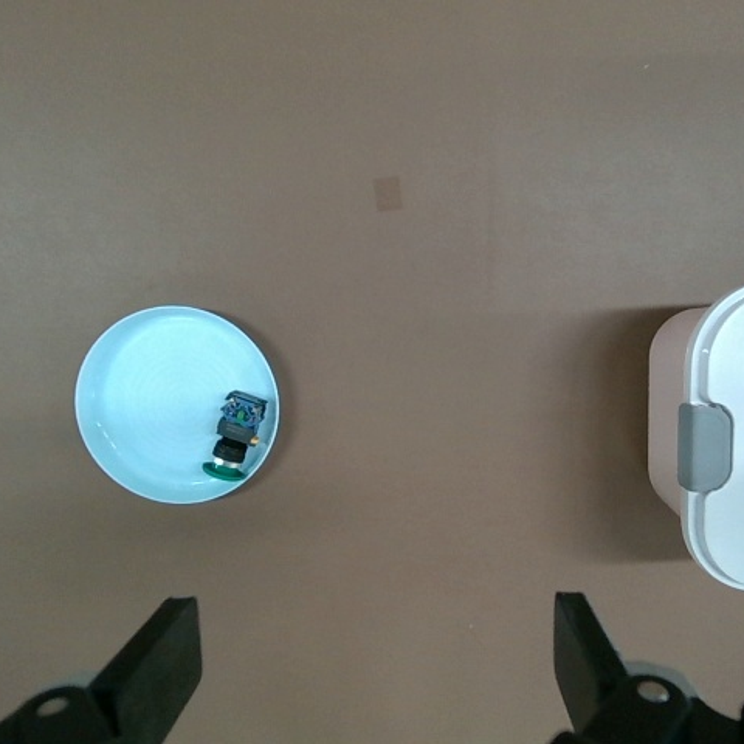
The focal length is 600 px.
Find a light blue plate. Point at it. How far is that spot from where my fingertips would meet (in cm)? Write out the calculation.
Where the fingertips would meet: at (381, 605), depth ≈ 16.4 cm
Light blue plate: at (157, 378), depth ≈ 56.1 cm
Forward = object depth − fingertip depth = 56.1 − 16.4 = 39.7 cm
Right of the fingertips ≈ -23.5 cm
Down from the fingertips ≈ -6.2 cm
Distance = √(forward² + right² + down²) = √(39.7² + (-23.5)² + (-6.2)²) = 46.5 cm
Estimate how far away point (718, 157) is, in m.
0.555
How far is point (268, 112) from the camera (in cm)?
53.5
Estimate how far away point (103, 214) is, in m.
0.542
